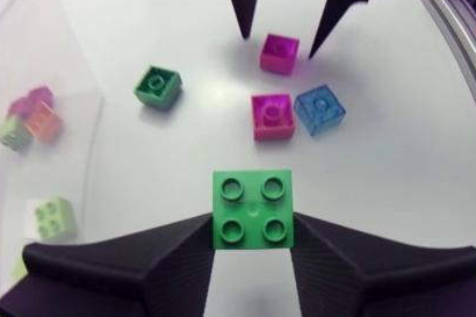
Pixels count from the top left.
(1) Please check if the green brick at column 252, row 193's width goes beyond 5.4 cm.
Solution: No
